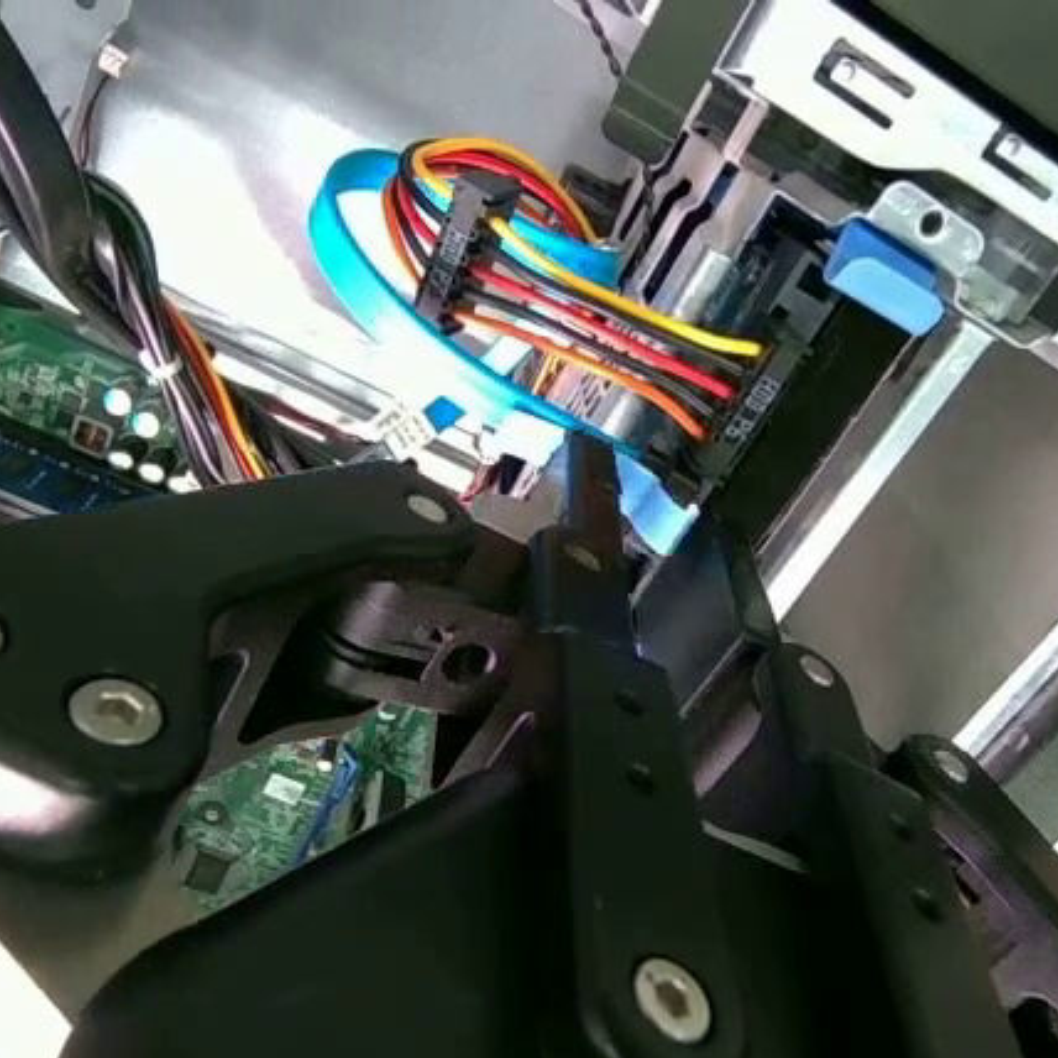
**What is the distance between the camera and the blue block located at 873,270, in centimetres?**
13.4 cm

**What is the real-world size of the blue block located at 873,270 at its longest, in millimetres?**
18 mm

